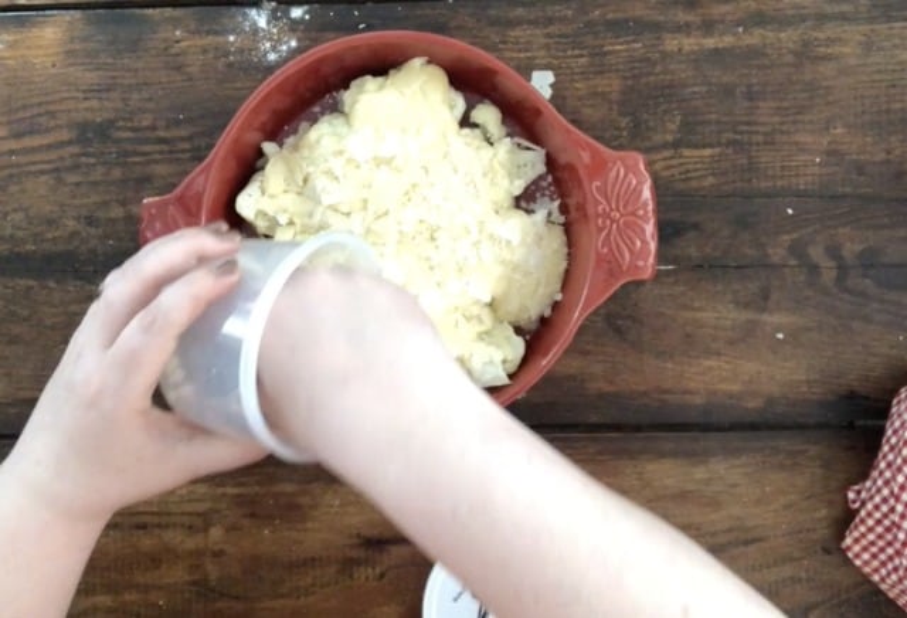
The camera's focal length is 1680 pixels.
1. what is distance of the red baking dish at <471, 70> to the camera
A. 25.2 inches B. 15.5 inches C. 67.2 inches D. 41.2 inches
D.
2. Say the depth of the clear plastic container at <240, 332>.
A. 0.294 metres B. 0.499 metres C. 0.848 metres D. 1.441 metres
C.
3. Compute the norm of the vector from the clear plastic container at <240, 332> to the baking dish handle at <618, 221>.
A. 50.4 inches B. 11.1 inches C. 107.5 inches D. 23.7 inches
B.
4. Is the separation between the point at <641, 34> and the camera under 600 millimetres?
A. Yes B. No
B.
